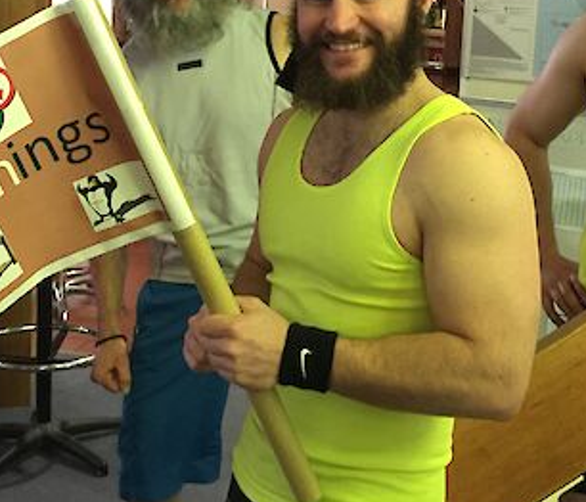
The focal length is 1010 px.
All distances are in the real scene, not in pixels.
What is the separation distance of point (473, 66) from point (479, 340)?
2772 mm

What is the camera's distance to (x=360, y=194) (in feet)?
3.91

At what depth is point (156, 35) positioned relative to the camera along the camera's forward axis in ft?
7.23

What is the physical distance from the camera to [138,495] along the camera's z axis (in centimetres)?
225

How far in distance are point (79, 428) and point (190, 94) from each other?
184 cm

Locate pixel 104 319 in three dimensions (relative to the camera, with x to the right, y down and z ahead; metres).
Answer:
(-0.42, 0.15, 2.27)

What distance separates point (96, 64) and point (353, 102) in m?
0.33

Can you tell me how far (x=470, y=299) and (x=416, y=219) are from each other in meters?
0.12

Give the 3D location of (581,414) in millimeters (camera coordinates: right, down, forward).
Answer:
(338, 191, 1216)

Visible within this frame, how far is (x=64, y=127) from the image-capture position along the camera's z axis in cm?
118

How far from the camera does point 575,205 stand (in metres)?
3.63

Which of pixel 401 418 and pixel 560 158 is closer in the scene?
pixel 401 418

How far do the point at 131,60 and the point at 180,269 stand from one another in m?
0.49

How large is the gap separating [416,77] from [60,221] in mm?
483

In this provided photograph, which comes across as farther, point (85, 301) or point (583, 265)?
point (85, 301)

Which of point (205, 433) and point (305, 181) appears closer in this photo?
point (305, 181)

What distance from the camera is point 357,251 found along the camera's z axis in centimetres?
120

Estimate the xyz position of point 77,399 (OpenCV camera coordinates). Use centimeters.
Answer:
(-85, 58, 405)

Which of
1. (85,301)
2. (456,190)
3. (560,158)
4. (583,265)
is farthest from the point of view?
(85,301)

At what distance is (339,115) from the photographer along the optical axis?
4.44ft

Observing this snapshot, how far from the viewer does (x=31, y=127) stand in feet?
3.83

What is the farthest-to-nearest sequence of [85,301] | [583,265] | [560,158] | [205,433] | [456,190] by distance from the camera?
[85,301] → [560,158] → [205,433] → [583,265] → [456,190]

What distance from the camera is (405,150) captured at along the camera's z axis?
3.89ft
